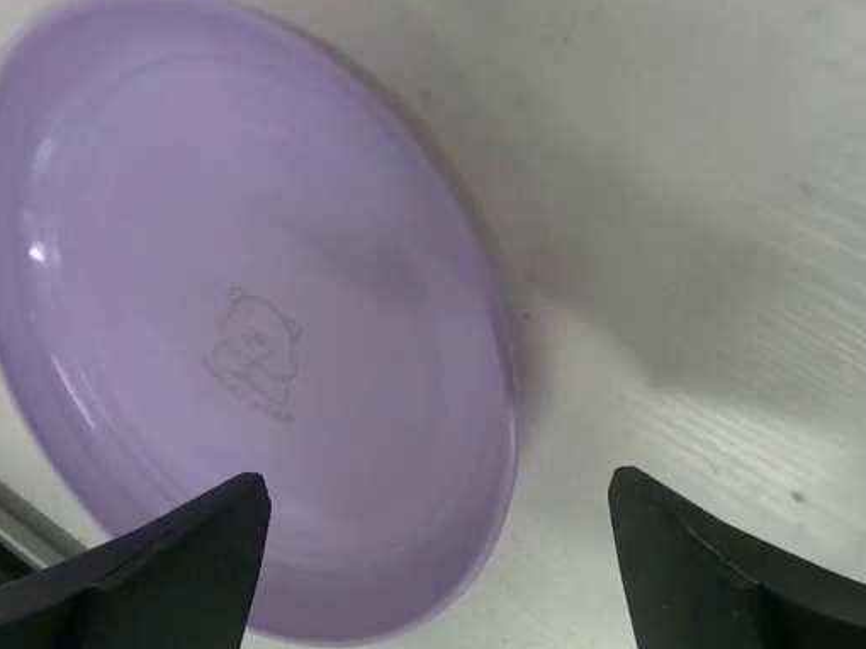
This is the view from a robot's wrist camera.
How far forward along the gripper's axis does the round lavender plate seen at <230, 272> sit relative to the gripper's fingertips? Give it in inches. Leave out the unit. 3.1
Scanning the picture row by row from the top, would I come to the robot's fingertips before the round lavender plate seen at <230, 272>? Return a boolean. False
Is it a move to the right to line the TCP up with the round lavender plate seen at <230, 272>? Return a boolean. False
